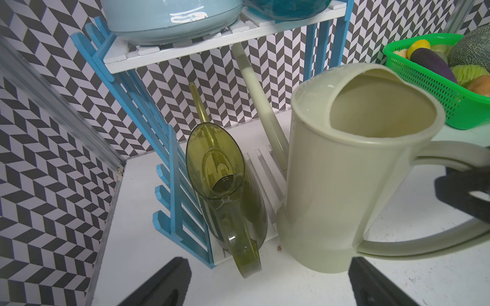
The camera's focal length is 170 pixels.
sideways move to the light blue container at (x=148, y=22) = Left 7.9cm.
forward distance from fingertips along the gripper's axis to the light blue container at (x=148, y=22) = 9.4cm.
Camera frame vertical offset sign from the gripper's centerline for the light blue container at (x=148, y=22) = Up.
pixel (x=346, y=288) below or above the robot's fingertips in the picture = Below.
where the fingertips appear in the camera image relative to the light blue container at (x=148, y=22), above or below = Below.
